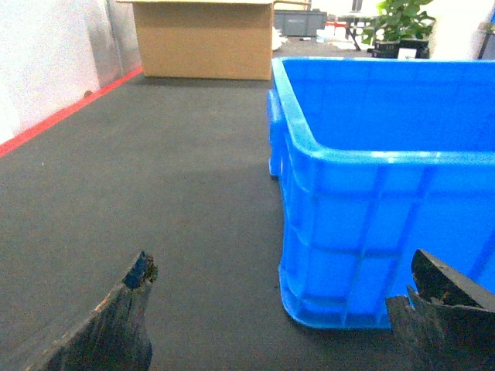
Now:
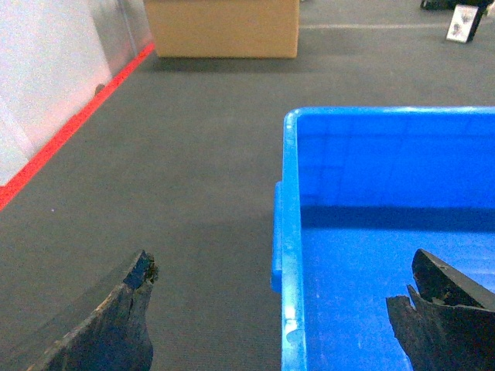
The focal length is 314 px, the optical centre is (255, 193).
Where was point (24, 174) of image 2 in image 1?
[10, 143]
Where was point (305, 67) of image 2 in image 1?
hidden
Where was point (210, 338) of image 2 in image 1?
[205, 239]
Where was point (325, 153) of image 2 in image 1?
[304, 98]
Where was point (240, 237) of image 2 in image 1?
[229, 179]
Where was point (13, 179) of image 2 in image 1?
[1, 146]
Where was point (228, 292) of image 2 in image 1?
[220, 211]
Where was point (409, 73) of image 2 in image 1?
hidden
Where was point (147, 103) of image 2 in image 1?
[135, 102]
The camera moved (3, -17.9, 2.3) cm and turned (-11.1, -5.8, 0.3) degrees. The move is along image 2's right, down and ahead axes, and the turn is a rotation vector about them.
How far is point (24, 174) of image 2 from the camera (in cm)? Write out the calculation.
Same point in image 1: (10, 143)
Lens distortion: small
With the camera's turn undone = (10, 143) rotated by (11.1, 5.8, -0.3) degrees = (47, 85)
Disparity in y = 85 - 174 = -89 px
Pixels from centre = 85 - 193 = -108 px
Depth = (focal length * move down - pixels from centre * move ahead) / disparity = (314 * (-17.9) - (-108) * 2.3) / (-89) = (-5620.6 - (-248.4)) / (-89) = -5372.2 / (-89) = 60.4 cm
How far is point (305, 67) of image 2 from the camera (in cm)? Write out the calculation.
Same point in image 1: hidden, so can't triangulate
Depth ~ 91.8 cm
